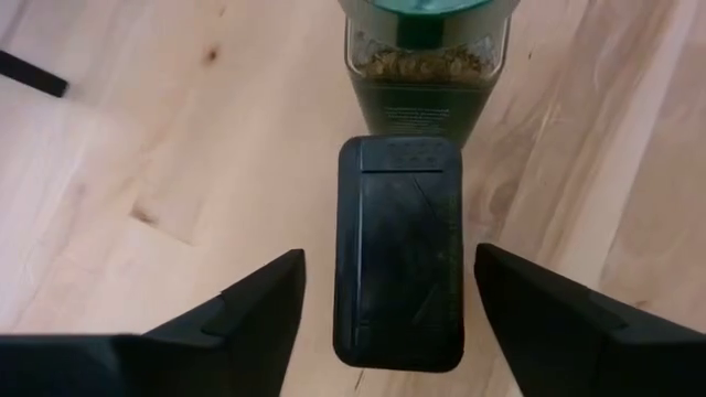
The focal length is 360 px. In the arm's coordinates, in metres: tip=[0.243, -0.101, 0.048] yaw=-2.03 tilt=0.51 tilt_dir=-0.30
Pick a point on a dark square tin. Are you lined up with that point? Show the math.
Dark square tin: at (398, 248)
Where the gripper would land: (388, 264)
Error right in the picture ≈ 0.002 m
Error up in the picture ≈ 0.004 m
Picture right, in the arm's axes = (cos(yaw), sin(yaw)) = (cos(-2.03), sin(-2.03)) = (-0.443, -0.896)
Picture up, in the arm's axes = (-sin(yaw), cos(yaw)) = (0.896, -0.443)
Move = error right × picture right + error up × picture up = 0.002 × (-0.443, -0.896) + 0.004 × (0.896, -0.443) = (0.003, -0.004) m
New position = tip + move = (0.243, -0.101) + (0.003, -0.004) = (0.246, -0.105) m
Distance to move = √(0.003² + (-0.004)²) = 0.005 m
Lined up (within 0.02 m)? 0.005 < 0.02, so yes
